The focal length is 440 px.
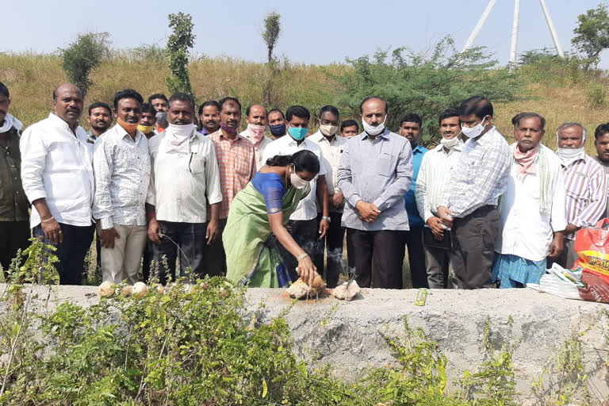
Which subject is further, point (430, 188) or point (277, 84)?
point (277, 84)

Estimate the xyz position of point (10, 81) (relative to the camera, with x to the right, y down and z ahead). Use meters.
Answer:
(-10.63, -4.40, 15.82)

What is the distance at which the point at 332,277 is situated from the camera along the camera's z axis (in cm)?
446

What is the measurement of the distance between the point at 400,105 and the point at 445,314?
7.46 m

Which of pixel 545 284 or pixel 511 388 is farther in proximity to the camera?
pixel 545 284

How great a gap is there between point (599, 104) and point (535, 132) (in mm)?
17359

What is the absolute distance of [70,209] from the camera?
10.2 feet

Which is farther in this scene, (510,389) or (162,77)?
(162,77)

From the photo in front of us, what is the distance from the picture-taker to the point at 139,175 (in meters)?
3.40

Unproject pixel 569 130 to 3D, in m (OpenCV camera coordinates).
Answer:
(2.28, -0.62, 3.76)

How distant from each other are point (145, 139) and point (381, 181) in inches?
76.7

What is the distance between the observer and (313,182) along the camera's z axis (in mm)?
3955

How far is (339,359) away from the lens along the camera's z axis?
2438mm

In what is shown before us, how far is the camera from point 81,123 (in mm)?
12844

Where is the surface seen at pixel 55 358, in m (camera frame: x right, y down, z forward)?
(-1.16, 0.72, 2.03)

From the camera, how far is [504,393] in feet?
6.79

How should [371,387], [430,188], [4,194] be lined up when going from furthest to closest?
[430,188] > [4,194] > [371,387]

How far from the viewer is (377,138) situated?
12.2 feet

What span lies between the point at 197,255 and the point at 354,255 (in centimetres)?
132

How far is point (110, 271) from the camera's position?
3.36 meters

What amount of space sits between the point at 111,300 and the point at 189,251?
1232 mm

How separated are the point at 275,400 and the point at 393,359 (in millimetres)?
724

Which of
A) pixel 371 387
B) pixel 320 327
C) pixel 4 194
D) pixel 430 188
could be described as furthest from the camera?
pixel 430 188
